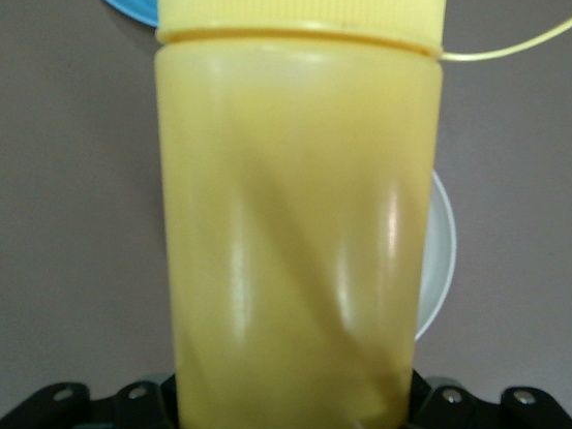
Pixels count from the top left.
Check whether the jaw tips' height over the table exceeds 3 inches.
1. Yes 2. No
1. Yes
